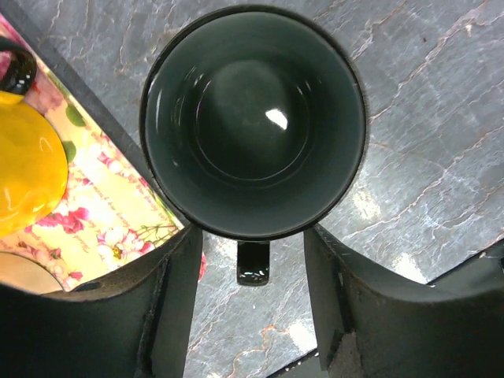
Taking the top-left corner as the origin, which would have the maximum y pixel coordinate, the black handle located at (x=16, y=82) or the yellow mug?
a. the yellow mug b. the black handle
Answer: a. the yellow mug
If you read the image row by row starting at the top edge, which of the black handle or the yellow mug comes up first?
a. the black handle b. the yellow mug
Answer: a. the black handle
